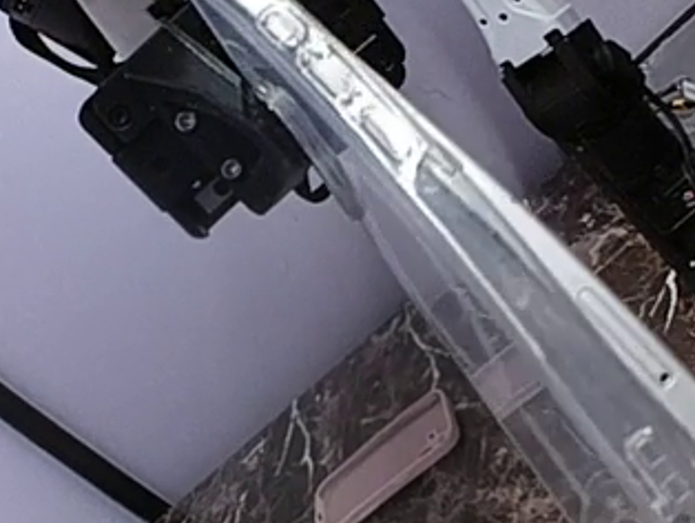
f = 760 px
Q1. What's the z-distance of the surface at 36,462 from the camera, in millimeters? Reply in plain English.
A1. Looking through the camera, the surface at 36,462 is about 931 mm away.

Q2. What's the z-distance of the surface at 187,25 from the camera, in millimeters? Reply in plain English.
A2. Looking through the camera, the surface at 187,25 is about 220 mm away.

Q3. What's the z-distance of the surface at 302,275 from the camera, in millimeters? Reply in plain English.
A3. Looking through the camera, the surface at 302,275 is about 885 mm away.

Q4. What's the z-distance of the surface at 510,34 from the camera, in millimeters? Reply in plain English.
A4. Looking through the camera, the surface at 510,34 is about 535 mm away.

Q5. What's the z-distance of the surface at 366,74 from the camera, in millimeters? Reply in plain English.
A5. Looking through the camera, the surface at 366,74 is about 121 mm away.

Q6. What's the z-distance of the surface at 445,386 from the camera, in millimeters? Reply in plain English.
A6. Looking through the camera, the surface at 445,386 is about 630 mm away.

